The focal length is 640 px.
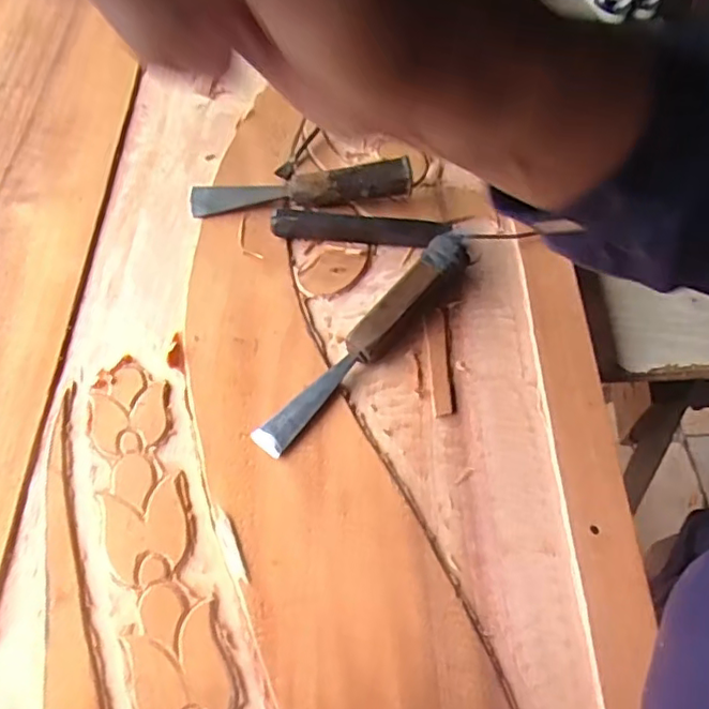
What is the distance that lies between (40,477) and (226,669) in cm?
17.8

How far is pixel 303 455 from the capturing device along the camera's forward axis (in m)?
0.446

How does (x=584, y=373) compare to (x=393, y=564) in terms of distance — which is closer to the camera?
(x=393, y=564)

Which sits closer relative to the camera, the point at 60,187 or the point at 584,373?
the point at 584,373

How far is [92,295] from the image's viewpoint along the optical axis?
20.15 inches

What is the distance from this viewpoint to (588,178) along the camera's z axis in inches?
8.32

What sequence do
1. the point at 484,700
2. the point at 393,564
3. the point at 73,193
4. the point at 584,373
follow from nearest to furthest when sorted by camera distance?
the point at 484,700, the point at 393,564, the point at 584,373, the point at 73,193

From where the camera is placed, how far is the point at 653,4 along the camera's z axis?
1827 mm

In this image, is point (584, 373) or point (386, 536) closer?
point (386, 536)

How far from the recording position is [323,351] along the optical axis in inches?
19.37

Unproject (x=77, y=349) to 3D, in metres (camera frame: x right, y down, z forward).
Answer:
(-0.209, -0.004, 0.483)

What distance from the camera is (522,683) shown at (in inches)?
15.02

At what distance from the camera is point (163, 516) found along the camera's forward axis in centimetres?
42.3

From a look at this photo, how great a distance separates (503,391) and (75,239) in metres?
0.374

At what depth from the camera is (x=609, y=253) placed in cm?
25.4

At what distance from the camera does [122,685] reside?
373 millimetres

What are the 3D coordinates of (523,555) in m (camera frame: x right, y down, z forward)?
(0.111, 0.132, 0.420)

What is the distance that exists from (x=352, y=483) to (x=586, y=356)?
0.712 feet

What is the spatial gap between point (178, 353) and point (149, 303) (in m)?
0.056

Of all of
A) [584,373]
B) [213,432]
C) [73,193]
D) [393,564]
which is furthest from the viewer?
[73,193]

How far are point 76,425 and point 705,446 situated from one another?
4.719 ft

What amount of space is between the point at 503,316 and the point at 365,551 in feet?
0.726

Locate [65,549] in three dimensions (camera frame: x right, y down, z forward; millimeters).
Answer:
(-184, 125, 410)
